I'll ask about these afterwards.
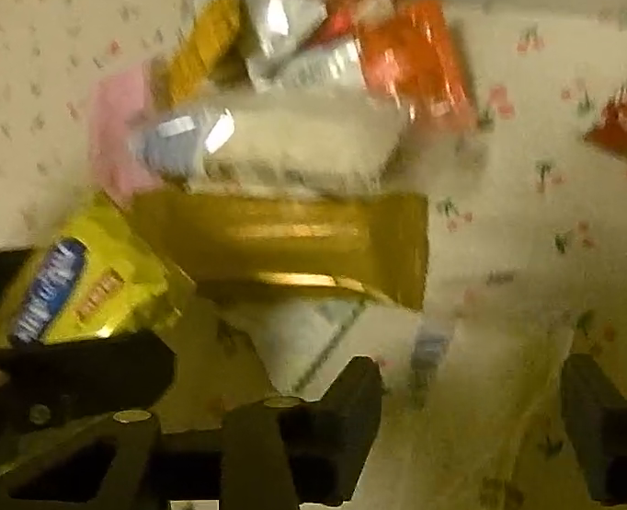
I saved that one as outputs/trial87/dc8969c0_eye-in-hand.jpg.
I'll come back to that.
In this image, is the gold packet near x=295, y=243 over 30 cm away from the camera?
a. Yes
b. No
b.
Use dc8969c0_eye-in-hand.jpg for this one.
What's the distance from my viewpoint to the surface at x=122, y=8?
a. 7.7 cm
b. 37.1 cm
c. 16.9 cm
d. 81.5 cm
b.
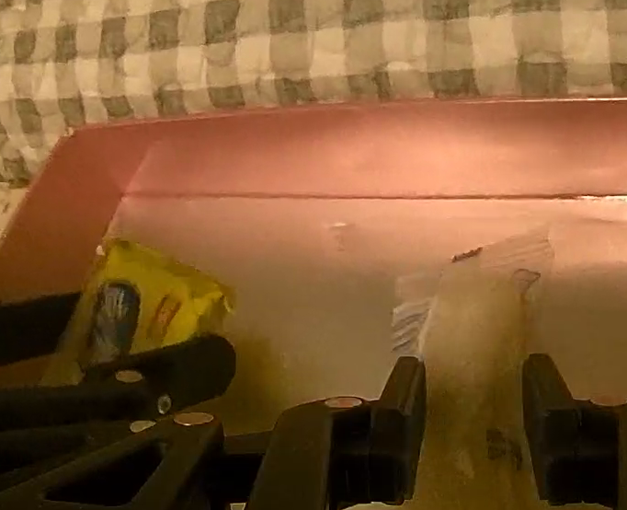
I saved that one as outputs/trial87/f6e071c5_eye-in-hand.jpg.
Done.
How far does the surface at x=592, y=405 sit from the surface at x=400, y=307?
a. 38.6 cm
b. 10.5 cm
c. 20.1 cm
b.
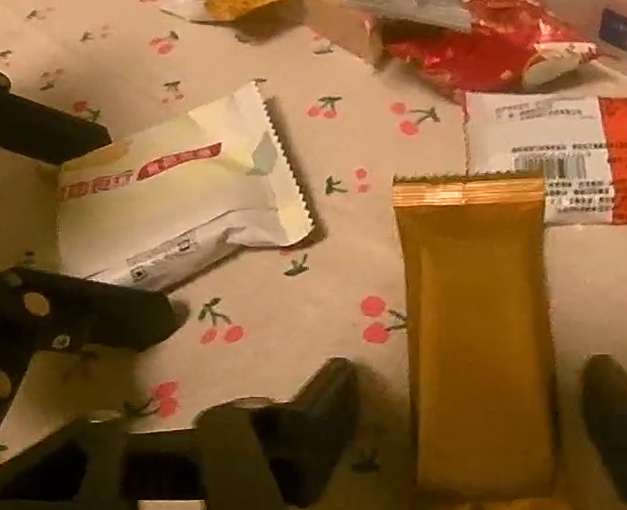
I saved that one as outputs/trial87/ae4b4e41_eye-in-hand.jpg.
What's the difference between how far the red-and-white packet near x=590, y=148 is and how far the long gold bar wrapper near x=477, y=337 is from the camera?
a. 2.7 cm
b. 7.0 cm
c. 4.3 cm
c.
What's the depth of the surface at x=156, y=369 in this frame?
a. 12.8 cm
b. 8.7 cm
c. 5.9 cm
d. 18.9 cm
d.
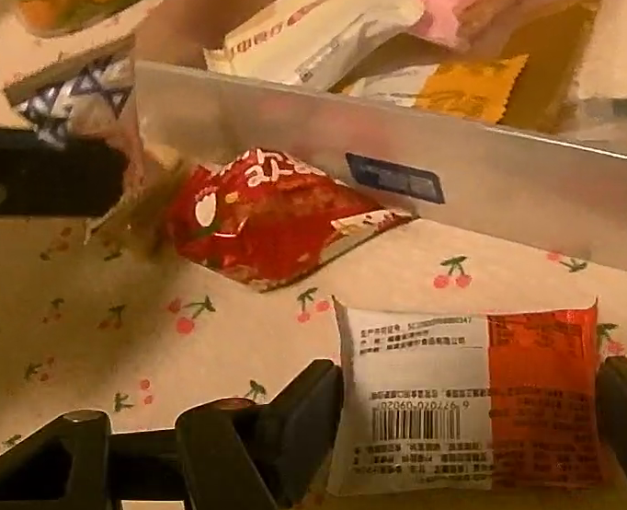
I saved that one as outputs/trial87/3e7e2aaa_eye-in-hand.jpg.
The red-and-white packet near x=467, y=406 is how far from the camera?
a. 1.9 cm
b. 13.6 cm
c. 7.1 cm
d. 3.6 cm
b.
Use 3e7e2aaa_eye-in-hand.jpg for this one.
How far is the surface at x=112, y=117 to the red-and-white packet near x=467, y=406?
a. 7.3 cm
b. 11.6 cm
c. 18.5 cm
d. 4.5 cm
b.
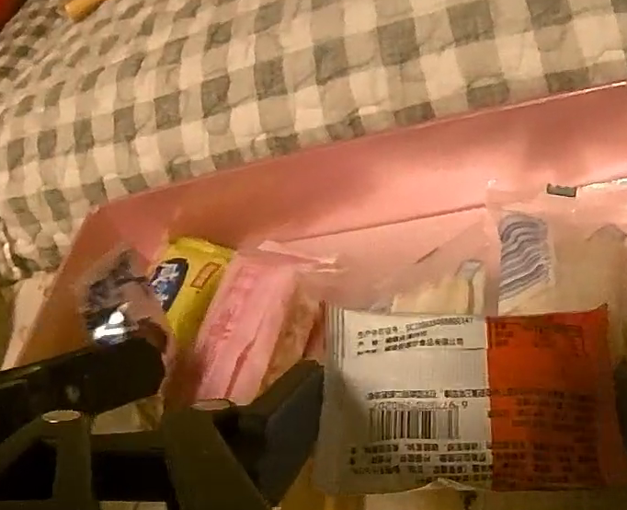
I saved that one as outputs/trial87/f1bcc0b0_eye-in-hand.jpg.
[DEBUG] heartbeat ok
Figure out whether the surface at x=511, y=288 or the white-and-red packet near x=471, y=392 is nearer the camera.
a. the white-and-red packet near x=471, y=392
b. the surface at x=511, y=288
a.
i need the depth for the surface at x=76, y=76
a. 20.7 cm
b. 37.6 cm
b.
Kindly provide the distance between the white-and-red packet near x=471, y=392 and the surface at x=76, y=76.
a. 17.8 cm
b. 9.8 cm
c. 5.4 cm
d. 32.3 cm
d.
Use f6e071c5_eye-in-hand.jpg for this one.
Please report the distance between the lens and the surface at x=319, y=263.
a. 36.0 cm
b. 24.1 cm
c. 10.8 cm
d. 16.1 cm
b.
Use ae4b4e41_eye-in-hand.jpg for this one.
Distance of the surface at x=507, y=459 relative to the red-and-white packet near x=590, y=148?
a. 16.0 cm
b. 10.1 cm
b.
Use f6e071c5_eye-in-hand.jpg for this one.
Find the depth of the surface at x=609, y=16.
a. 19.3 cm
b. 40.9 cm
a.
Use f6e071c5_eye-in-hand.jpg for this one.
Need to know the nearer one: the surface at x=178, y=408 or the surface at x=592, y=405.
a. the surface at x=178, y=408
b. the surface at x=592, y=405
b.
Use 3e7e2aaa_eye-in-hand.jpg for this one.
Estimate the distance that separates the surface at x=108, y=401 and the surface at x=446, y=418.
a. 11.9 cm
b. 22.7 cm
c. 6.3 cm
a.
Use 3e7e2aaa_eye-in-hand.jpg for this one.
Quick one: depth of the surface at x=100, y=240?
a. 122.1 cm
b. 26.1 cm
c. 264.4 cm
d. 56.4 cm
b.
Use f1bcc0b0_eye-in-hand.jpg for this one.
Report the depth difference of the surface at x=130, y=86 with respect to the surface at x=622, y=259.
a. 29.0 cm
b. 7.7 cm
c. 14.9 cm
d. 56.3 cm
c.
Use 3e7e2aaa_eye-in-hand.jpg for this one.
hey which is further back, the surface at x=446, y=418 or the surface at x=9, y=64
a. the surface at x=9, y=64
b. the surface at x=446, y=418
a.
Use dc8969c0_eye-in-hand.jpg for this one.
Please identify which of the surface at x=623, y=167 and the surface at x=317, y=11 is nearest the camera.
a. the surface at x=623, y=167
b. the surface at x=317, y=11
a.
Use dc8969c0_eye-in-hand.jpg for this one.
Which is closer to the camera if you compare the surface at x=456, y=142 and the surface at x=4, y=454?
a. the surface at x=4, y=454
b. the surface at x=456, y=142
a.
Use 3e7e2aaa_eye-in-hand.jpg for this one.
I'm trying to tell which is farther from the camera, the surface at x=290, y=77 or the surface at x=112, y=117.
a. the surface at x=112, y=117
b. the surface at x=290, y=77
b.
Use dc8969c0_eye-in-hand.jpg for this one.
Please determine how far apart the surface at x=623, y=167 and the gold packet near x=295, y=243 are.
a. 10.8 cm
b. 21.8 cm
a.
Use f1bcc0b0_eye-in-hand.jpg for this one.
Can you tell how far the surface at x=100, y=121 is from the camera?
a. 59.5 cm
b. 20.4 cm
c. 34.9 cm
c.
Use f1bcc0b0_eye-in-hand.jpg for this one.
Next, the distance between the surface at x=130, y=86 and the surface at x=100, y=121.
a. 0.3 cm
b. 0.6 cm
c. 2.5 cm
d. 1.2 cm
c.
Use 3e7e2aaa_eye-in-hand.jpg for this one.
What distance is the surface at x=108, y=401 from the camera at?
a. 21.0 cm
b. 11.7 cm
a.
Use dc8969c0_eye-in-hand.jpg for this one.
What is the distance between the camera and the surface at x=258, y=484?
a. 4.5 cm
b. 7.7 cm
b.
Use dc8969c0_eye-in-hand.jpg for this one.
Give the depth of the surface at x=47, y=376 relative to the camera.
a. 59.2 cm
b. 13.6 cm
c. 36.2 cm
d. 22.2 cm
b.
